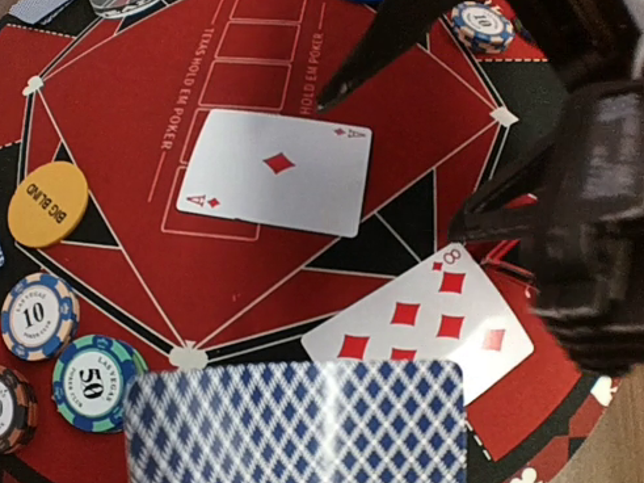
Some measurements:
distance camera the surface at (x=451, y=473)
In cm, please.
roughly 6.4 centimetres
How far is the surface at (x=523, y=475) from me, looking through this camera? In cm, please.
roughly 15.4 centimetres
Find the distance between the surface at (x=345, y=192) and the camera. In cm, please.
roughly 20.3 centimetres
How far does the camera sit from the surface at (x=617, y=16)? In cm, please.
roughly 8.8 centimetres
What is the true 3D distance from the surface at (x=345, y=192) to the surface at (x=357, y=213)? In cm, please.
roughly 1.2 centimetres
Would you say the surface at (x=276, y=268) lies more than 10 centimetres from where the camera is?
yes
